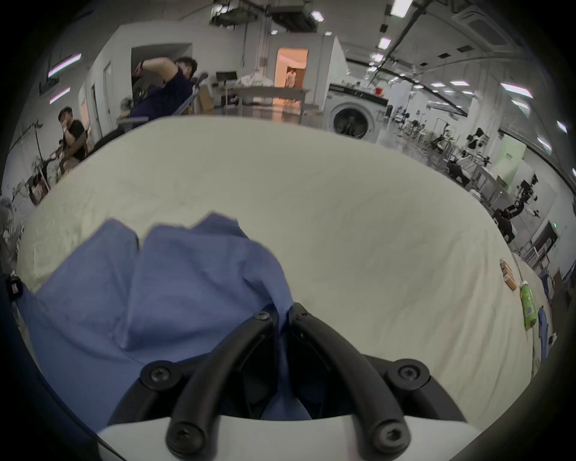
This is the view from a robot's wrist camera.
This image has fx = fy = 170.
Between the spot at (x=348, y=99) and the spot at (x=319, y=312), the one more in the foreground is the spot at (x=319, y=312).
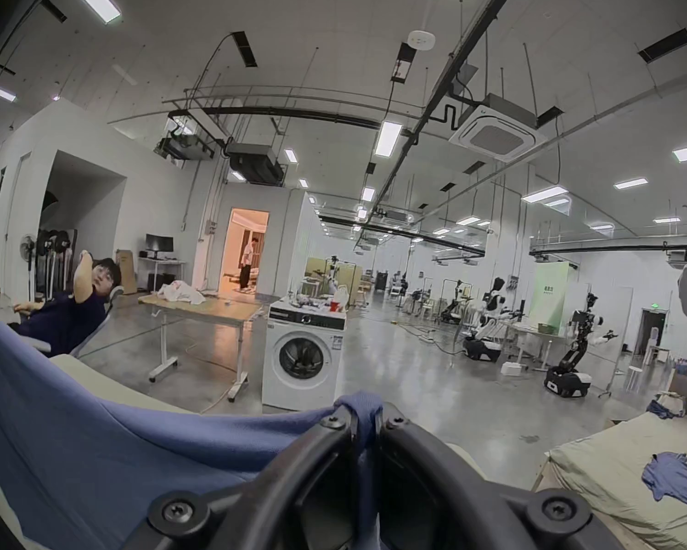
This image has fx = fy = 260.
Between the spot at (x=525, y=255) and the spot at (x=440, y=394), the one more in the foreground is the spot at (x=440, y=394).
